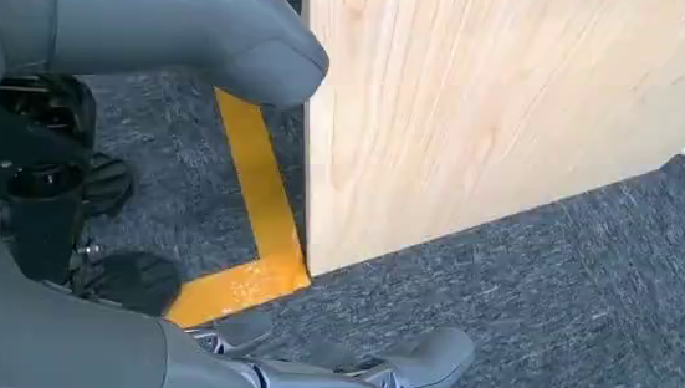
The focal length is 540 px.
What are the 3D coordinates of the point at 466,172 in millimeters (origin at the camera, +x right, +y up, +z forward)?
(147, 26, 642)

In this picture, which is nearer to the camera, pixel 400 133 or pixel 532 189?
pixel 400 133

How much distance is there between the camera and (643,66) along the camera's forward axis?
55.1 cm

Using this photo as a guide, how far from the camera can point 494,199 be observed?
2.505 feet

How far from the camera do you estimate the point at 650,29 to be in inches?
19.24

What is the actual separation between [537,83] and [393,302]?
40.0 centimetres

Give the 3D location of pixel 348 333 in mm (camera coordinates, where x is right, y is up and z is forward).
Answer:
(8, -200, 763)

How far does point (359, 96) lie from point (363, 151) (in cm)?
9.1

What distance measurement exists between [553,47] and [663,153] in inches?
20.11

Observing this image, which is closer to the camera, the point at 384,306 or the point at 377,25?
the point at 377,25

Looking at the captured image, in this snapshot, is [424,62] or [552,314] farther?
[552,314]

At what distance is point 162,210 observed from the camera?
822 mm

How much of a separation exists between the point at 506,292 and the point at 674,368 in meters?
0.260

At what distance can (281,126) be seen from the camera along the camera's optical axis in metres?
0.909

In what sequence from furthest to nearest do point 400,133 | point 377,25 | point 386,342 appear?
1. point 386,342
2. point 400,133
3. point 377,25

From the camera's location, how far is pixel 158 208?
823 mm

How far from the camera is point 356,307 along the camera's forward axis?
2.558 feet

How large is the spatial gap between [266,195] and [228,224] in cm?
7.6

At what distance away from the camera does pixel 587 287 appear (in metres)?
0.821

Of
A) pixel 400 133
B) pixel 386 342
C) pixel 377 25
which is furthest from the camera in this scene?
pixel 386 342

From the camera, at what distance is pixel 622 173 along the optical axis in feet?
2.844

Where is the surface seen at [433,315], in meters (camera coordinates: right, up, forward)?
(0.131, -0.177, 0.783)

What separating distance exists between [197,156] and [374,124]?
479mm
